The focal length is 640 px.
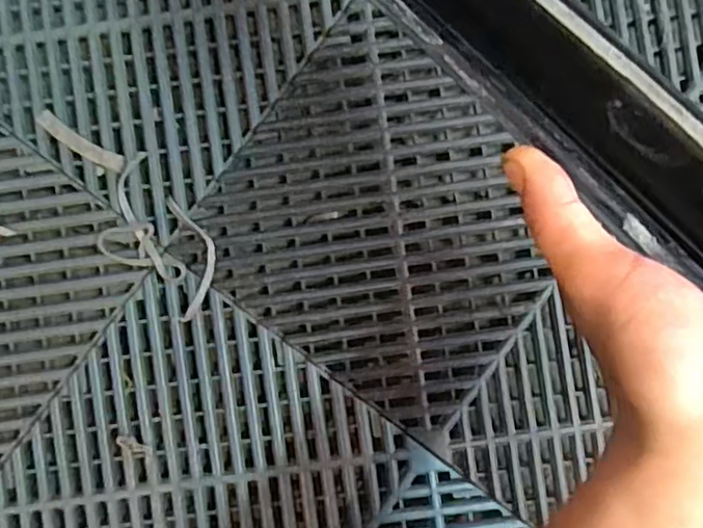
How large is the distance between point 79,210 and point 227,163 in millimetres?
97

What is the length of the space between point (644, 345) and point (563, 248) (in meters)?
0.042

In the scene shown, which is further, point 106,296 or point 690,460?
point 106,296

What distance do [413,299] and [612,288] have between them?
19.4 centimetres

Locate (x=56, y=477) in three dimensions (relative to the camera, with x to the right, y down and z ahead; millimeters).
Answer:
(-178, 129, 372)

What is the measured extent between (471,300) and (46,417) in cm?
26.8

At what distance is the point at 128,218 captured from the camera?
0.387 meters

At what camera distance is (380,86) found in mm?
400

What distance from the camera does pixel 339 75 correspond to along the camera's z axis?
0.402m

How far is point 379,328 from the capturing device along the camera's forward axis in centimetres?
39.0

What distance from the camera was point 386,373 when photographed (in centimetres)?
38.6

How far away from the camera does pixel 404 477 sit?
0.377 m

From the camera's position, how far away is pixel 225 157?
39.6cm

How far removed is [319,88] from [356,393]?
0.619 ft

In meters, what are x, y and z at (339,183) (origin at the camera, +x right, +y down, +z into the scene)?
(-0.008, -0.049, 0.398)

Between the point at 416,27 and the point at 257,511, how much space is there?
0.282m

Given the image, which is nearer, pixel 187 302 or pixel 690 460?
pixel 690 460

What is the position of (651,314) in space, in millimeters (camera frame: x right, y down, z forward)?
(88, 15, 192)

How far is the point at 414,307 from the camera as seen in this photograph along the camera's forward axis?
1.272 feet

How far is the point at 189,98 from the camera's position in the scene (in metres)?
0.399
